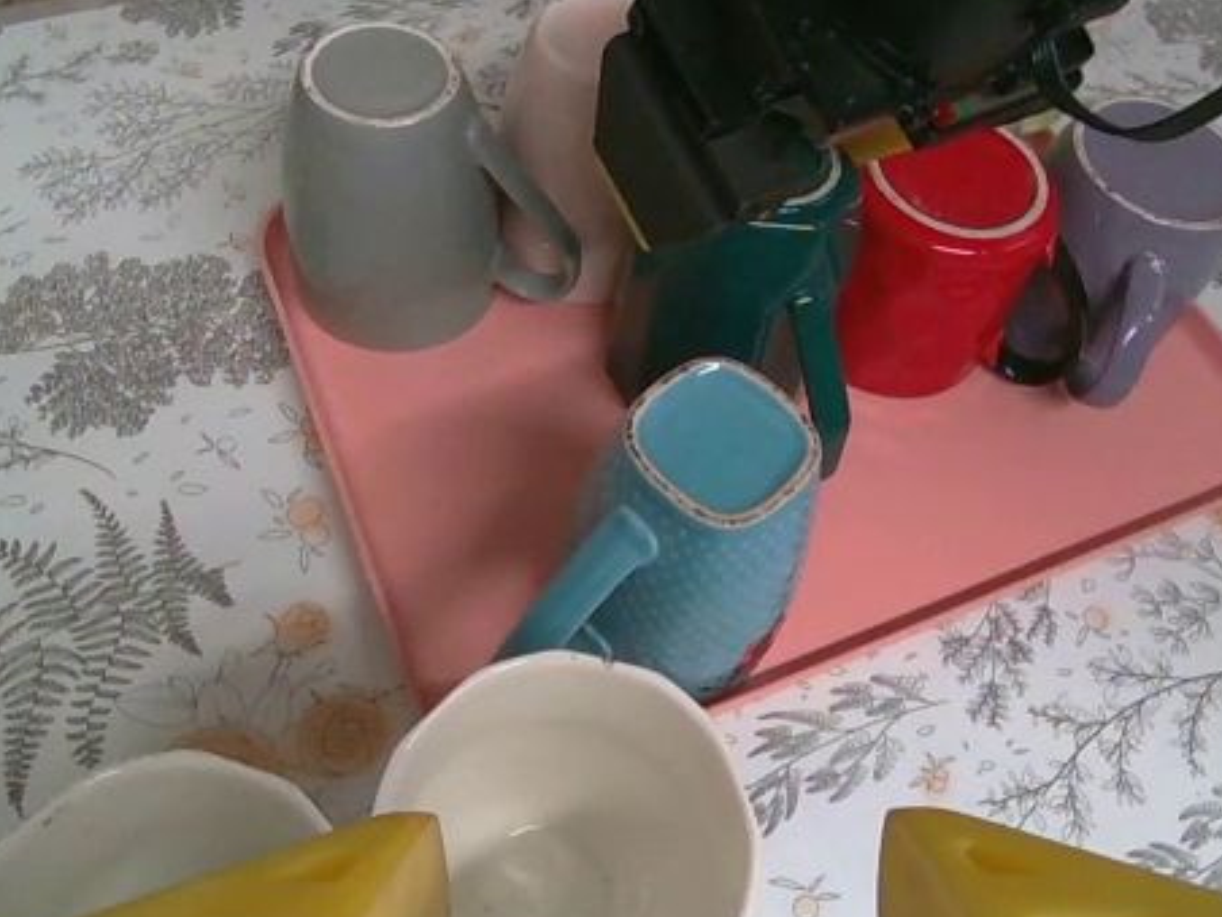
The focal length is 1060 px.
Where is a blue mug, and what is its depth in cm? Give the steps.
Pixel: (674, 585)
Opposite edges: (588, 492), (787, 600)
Size in the image = √((787 - 588)² + (600 - 492)²) = 226 px
Physical size ≈ 6.8 cm
Depth = focal length · physical size / size in the image = 1060 · 6.8 / 226 = 31.9 cm
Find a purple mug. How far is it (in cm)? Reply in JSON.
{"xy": [1155, 212], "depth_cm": 38.6}
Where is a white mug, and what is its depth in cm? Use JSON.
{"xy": [585, 793], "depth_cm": 26.6}
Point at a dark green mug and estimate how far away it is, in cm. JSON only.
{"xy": [747, 293], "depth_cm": 33.7}
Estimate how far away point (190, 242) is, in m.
0.43
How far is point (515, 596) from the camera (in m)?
0.37
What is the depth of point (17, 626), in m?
0.34
